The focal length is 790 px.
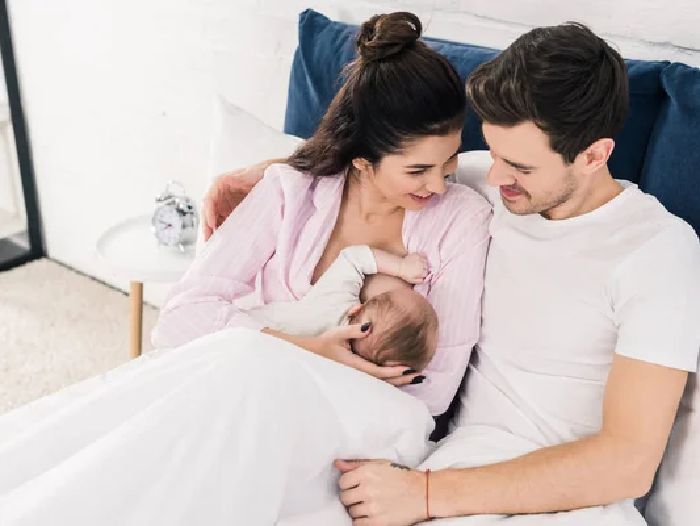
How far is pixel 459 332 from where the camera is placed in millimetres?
1375

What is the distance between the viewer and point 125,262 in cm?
195

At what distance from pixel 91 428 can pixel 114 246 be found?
0.99 m

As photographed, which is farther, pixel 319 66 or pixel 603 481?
pixel 319 66

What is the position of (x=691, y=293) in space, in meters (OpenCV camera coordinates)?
(0.48, 0.04, 1.11)

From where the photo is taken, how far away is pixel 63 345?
97.7 inches

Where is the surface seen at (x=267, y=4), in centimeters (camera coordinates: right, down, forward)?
(-22, -68, 206)

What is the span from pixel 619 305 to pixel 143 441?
708 mm

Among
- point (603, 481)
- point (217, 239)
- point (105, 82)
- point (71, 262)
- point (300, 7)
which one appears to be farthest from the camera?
point (71, 262)

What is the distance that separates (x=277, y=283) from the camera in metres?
1.53

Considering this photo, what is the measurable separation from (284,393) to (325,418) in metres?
0.09

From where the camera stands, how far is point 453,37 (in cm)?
175

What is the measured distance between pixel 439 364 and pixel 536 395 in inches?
7.1

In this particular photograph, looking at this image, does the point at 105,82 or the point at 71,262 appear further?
the point at 71,262

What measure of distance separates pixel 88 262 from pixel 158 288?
0.37 m

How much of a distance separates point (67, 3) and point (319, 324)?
1623mm

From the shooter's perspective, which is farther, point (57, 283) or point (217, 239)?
point (57, 283)

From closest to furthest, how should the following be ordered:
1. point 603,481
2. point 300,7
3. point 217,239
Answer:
point 603,481
point 217,239
point 300,7

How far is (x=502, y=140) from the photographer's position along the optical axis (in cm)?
119

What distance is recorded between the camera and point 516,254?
133cm

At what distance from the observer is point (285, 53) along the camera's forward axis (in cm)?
207

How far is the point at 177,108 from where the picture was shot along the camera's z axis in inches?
93.0

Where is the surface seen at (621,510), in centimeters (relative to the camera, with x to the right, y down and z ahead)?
(41, 37, 117)
